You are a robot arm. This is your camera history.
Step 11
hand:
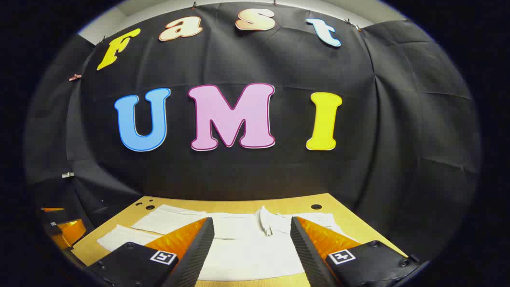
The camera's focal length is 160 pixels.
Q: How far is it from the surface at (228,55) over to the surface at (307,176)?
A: ~751 mm
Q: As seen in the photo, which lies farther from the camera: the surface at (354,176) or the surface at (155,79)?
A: The surface at (354,176) is further.
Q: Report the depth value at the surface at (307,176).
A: Roughly 736 mm.
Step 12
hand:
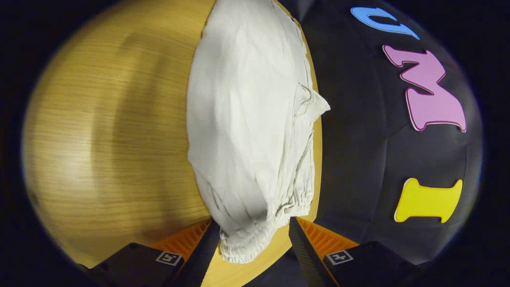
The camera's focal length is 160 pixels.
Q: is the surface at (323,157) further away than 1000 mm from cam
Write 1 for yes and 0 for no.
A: 0
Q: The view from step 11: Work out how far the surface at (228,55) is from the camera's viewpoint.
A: Somewhere near 566 mm.
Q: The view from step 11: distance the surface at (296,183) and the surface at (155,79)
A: Straight line: 892 mm.
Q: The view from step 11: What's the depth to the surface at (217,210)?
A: 630 mm or so.
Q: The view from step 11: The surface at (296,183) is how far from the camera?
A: About 741 mm from the camera.
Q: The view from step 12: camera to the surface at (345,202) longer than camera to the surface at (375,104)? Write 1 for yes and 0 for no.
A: 1
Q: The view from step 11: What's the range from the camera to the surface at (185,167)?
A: About 654 mm from the camera.
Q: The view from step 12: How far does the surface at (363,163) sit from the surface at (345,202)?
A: approx 173 mm
